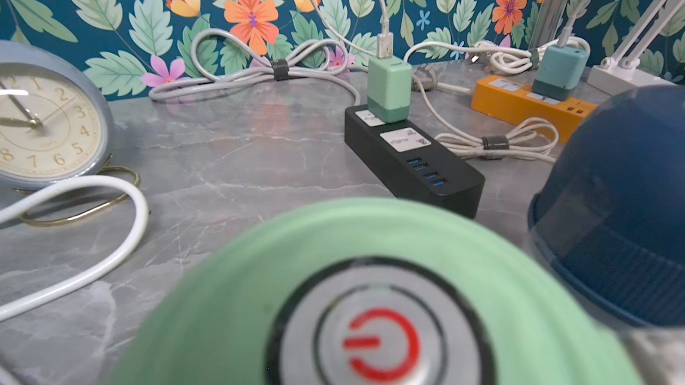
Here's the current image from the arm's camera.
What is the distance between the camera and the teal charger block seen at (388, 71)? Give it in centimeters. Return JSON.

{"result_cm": 27.0}

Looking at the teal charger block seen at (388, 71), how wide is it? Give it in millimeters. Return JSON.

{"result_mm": 40}

